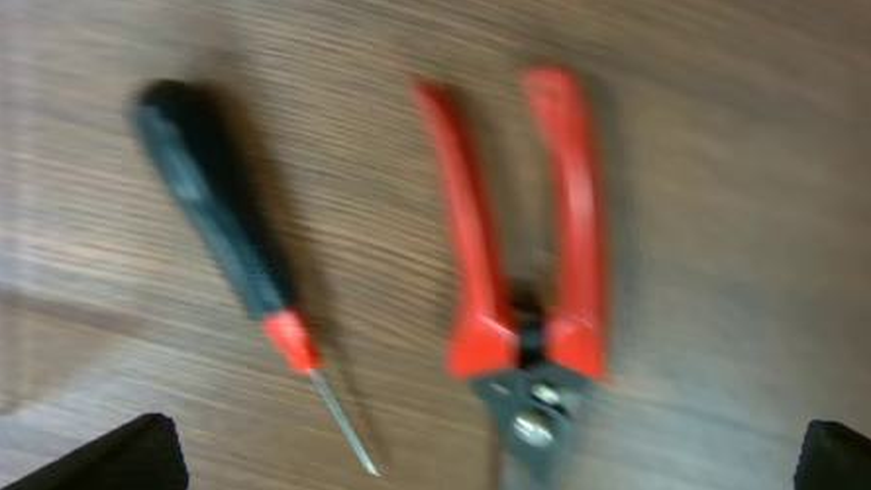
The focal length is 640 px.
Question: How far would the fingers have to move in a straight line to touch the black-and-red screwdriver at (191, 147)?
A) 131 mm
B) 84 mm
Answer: A)

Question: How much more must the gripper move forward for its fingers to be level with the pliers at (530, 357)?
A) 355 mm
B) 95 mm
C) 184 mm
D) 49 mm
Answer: B)

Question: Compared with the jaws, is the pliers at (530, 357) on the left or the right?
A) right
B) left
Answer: A)

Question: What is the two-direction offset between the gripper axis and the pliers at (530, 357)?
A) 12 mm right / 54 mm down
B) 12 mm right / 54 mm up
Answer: A)

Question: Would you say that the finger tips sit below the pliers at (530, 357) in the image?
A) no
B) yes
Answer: B)

